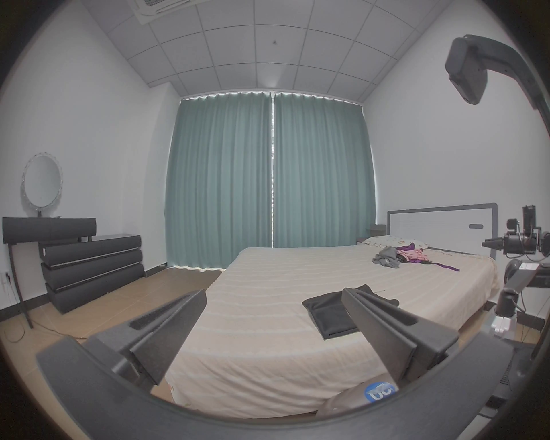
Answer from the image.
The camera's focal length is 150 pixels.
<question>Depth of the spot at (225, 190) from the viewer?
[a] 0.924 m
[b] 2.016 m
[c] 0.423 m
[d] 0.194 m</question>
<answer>b</answer>
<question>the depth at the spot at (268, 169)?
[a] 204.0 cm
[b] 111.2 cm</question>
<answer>a</answer>
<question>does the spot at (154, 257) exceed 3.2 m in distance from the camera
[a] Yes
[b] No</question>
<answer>b</answer>
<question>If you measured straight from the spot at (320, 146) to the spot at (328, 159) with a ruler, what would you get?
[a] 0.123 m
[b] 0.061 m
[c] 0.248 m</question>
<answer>c</answer>
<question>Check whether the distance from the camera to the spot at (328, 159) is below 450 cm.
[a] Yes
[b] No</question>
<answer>a</answer>
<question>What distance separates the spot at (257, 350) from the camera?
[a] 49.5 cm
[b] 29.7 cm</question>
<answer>b</answer>
